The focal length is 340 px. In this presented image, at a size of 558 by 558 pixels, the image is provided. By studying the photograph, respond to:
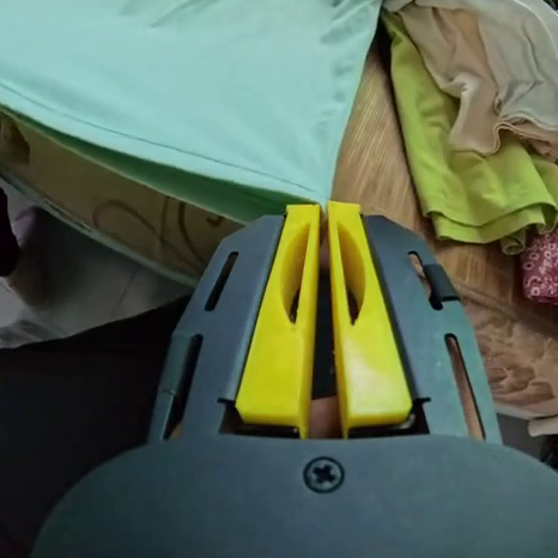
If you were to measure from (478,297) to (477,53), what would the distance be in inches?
14.93

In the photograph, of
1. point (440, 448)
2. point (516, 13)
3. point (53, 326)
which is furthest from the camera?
point (53, 326)

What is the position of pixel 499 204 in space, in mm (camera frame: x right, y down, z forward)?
(251, -79, 323)

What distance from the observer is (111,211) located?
388 mm

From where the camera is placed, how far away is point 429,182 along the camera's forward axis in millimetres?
339

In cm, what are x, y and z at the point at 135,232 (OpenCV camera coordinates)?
(-18.0, -5.2, 40.4)

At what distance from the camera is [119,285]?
86.6cm

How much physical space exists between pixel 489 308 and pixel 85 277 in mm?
932

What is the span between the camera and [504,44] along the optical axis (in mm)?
342

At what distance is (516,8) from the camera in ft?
0.93

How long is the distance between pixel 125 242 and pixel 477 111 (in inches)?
20.30

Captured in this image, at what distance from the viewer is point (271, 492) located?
0.168 feet

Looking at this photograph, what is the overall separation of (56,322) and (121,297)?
8.22 inches

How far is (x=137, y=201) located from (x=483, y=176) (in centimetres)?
41.4

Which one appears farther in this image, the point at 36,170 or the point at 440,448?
the point at 36,170

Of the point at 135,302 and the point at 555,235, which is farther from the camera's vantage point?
the point at 135,302

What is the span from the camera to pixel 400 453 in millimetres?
52

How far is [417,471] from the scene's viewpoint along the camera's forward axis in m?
0.05

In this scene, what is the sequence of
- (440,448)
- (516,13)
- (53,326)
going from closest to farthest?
(440,448) < (516,13) < (53,326)

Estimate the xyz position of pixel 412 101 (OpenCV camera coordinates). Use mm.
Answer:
(173, -232, 378)

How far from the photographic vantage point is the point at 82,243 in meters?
0.88

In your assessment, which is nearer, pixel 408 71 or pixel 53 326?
pixel 408 71

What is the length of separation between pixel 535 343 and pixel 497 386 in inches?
3.31
